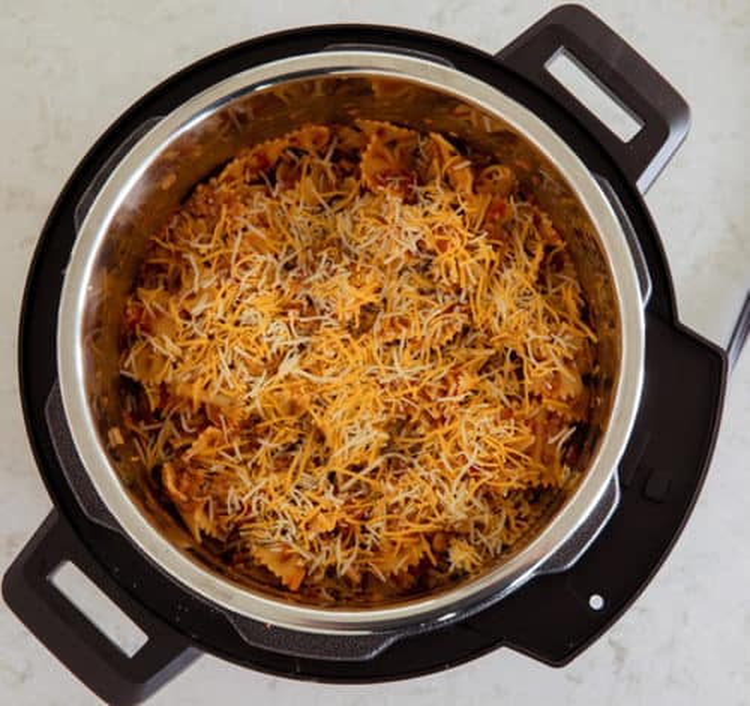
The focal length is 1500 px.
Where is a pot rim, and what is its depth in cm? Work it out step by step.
Location: (413, 607)
Edge pixels: (71, 432), (633, 266)
Size in the image = sqrt((633 - 71)^2 + (432 - 266)^2) = 586 px
Physical size: about 23.3 cm
Depth = focal length * physical size / size in the image = 1500 * 23.3 / 586 = 59.6 cm
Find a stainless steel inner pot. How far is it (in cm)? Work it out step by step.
Location: (273, 117)
Edge pixels: (71, 261), (642, 347)
Size in the image = sqrt((642 - 71)^2 + (347 - 261)^2) = 577 px
Physical size: about 23.5 cm
Depth = focal length * physical size / size in the image = 1500 * 23.5 / 577 = 61.1 cm
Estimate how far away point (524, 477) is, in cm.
63.1
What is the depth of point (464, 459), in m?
0.62
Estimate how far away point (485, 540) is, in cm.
62.6
